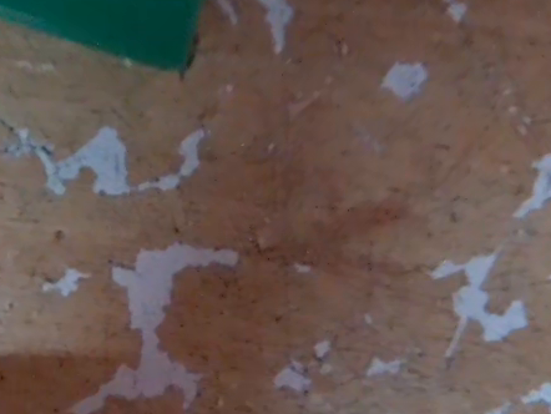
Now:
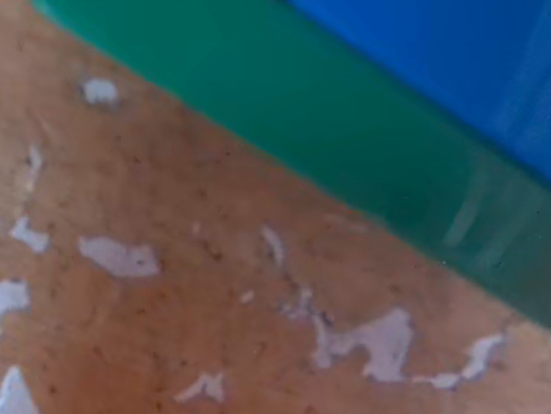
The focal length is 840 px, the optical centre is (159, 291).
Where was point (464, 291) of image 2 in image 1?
[155, 98]
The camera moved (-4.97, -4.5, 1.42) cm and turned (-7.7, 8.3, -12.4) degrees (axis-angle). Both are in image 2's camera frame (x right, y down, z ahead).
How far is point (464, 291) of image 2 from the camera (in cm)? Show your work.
Same point in image 1: (155, 98)
Lens distortion: small, but non-square pixels can throw off triangulation
Estimated depth ≈ 10.7 cm
